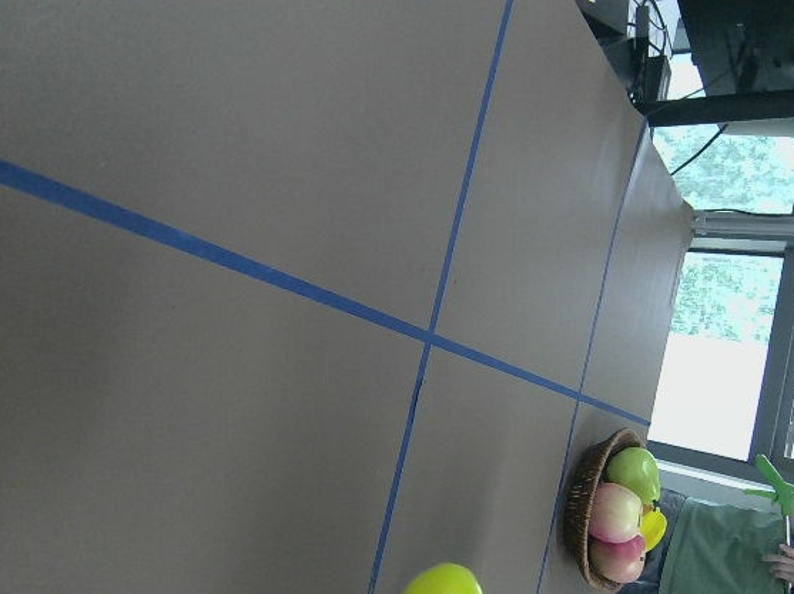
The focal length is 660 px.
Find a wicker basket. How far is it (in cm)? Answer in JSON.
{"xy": [588, 475], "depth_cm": 90.6}
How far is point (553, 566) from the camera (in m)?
0.915
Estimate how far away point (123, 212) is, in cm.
33.3
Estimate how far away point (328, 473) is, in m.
0.494
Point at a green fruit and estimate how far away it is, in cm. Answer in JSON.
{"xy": [632, 467], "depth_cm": 95.6}
